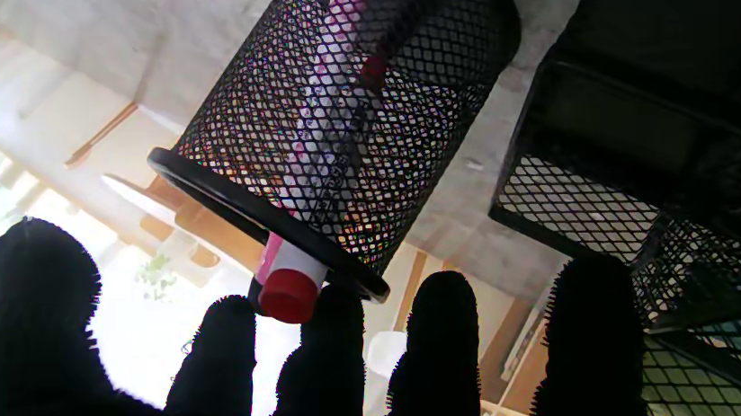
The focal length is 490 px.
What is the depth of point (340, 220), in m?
0.135
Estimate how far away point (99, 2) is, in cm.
38.4
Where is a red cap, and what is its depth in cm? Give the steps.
Location: (289, 296)
Edges: (263, 287), (314, 304)
Apparent size = √((314 − 263)² + (304 − 287)²) = 54 px
Physical size ≈ 1.3 cm
Distance from the camera = focal length × physical size ÷ apparent size = 490 × 1.3 ÷ 54 = 11.8 cm
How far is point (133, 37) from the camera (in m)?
0.418
